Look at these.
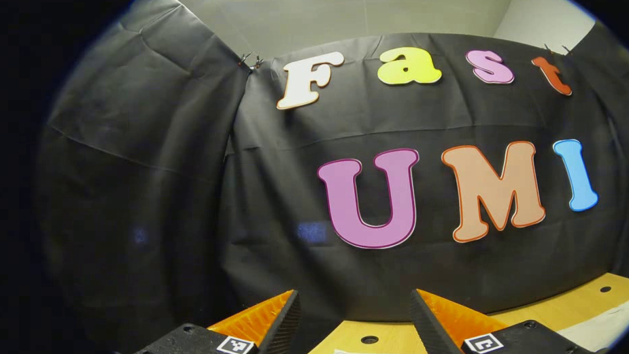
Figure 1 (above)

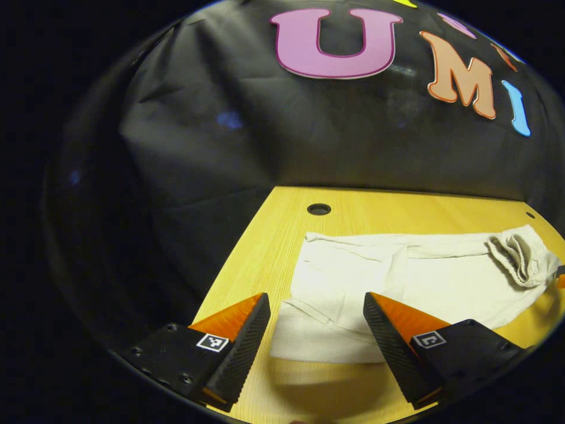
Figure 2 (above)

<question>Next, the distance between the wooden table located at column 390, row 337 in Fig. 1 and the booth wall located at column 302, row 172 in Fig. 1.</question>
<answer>64.4 cm.</answer>
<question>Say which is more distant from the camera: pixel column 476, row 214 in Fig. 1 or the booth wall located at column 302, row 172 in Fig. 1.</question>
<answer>The booth wall located at column 302, row 172 in Fig. 1.</answer>
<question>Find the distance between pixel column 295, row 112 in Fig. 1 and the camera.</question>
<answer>78.4 cm.</answer>
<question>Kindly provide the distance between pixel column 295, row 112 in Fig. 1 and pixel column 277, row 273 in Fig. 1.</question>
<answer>64.9 cm.</answer>
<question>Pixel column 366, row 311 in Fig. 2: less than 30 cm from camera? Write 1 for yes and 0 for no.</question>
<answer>1</answer>
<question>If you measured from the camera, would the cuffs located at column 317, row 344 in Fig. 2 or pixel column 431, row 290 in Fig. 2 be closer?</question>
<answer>The cuffs located at column 317, row 344 in Fig. 2.</answer>
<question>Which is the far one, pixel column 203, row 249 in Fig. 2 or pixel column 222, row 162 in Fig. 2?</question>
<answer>Pixel column 203, row 249 in Fig. 2.</answer>
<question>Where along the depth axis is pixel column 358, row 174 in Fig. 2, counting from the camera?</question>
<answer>45.6 cm.</answer>
